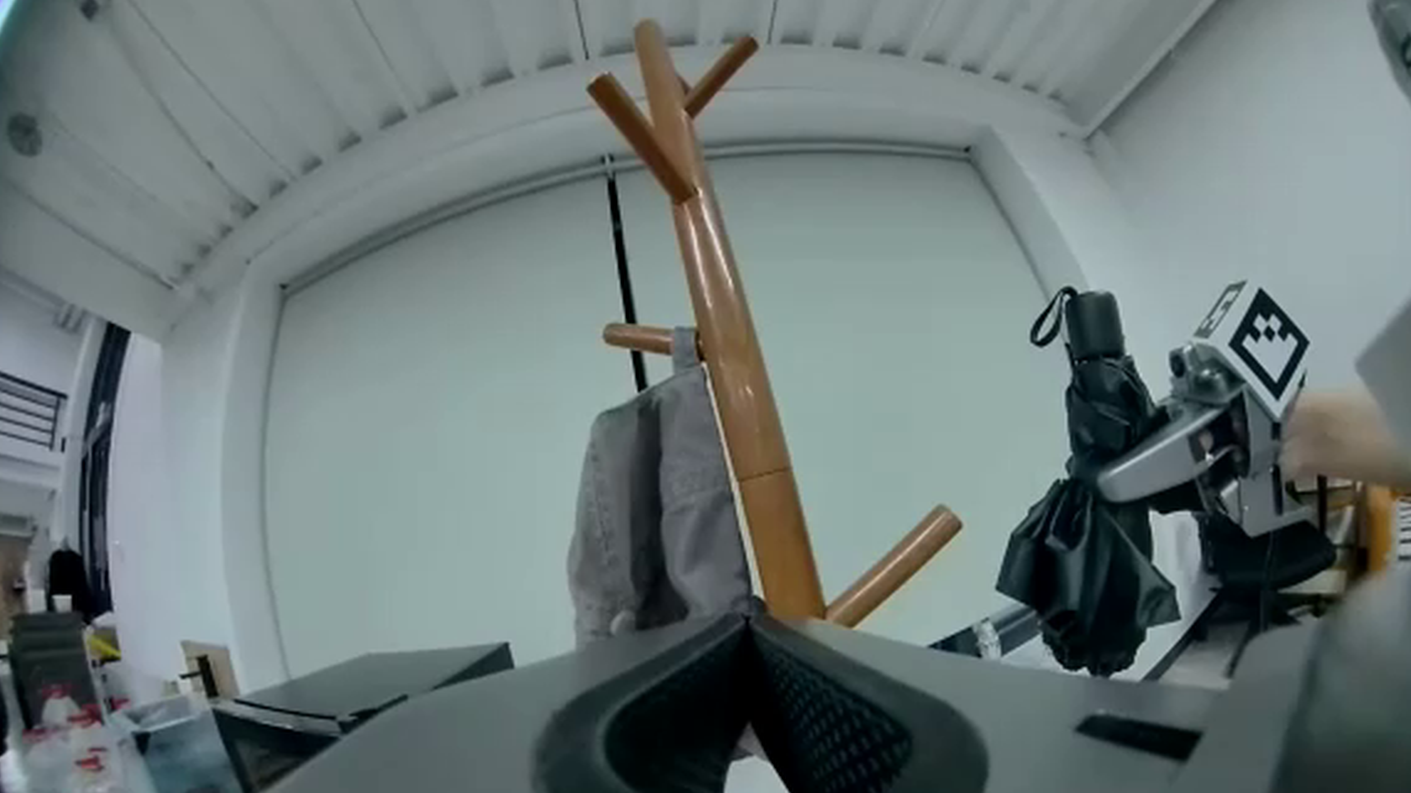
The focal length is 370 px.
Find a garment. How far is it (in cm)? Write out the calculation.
Position in the image: (658, 539)
Endpoints: (580, 497), (725, 467)
Apparent size = sqrt((725 - 580)^2 + (497 - 467)^2) = 148 px
Physical size ≈ 8.0 cm
Distance = focal length * physical size / apparent size = 370 * 8.0 / 148 = 20.0 cm
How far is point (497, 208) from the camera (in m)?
1.164
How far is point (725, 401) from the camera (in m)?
0.199
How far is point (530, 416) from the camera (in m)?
1.031
